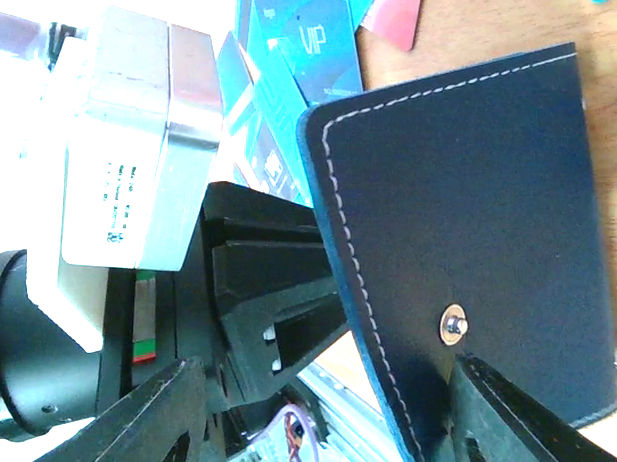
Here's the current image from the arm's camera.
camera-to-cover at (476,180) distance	0.095 m
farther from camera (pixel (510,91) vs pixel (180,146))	pixel (510,91)
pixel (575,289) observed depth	0.111 m
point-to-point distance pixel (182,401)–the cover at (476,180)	0.075 m
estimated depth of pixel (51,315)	0.101 m
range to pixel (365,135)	0.083 m
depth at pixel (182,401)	0.088 m
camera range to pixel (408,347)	0.090 m
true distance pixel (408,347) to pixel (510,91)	0.060 m
